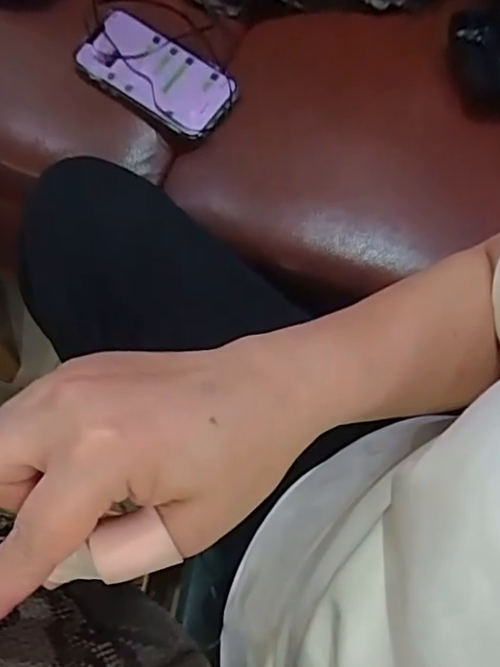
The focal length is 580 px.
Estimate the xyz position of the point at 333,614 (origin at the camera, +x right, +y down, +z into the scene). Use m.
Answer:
(0.037, 0.128, 0.236)

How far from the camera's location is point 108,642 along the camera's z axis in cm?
21.6

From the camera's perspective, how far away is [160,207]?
0.531 meters

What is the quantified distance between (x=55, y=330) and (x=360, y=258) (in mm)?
288

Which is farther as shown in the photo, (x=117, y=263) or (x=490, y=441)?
(x=117, y=263)

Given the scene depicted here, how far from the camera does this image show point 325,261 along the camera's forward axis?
0.566 meters

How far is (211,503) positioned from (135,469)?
0.097 ft

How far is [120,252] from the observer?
52.4 cm

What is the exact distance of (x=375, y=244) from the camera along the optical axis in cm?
56.2

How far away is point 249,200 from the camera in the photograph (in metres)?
0.666

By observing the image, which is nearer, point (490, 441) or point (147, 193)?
point (490, 441)

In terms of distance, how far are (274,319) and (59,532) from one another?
384 millimetres

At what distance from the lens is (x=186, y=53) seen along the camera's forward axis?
0.671 meters

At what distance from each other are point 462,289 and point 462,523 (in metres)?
0.167

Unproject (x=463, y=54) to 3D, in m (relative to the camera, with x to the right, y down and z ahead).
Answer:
(0.206, -0.252, 0.666)

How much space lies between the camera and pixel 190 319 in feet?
1.787

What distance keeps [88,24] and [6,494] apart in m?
0.620

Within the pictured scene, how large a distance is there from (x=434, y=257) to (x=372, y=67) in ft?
0.883

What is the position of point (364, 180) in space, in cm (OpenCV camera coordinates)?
(11.5, -13.8, 65.6)

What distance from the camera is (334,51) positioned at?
742 mm
